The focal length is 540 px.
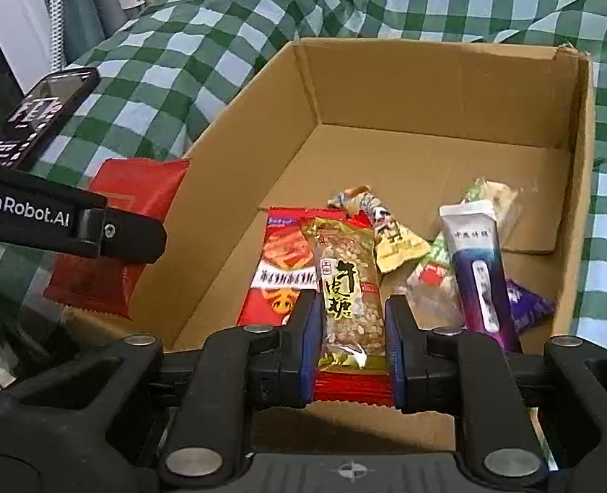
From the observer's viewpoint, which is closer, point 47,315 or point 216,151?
point 47,315

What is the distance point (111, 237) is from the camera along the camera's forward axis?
0.187 m

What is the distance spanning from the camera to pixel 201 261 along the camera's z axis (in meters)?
0.417

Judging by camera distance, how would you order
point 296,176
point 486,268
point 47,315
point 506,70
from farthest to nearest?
point 296,176 > point 506,70 > point 47,315 > point 486,268

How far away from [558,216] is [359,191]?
158 millimetres

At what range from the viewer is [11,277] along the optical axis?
1.129ft

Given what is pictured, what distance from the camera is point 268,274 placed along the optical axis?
38.2cm

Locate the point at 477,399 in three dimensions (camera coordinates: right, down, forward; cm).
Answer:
(2.5, 2.3, 7.3)

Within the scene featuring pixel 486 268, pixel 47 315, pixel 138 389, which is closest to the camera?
pixel 138 389

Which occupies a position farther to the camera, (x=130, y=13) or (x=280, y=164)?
(x=130, y=13)

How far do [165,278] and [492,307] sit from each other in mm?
225

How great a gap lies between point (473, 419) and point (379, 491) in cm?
2.0

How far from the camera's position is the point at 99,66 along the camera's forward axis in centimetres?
47.4

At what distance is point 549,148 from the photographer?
436 millimetres

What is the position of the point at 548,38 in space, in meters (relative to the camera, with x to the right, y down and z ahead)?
(0.262, -0.220, 0.505)

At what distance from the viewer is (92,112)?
42.8 centimetres

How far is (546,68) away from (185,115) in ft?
1.016

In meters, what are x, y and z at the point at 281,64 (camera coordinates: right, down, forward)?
(-0.022, -0.165, 0.473)

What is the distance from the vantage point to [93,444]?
0.062 meters

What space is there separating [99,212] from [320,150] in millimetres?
356

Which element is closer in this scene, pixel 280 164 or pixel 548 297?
pixel 548 297

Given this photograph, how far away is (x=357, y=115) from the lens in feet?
1.692

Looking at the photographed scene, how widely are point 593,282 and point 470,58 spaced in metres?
0.208
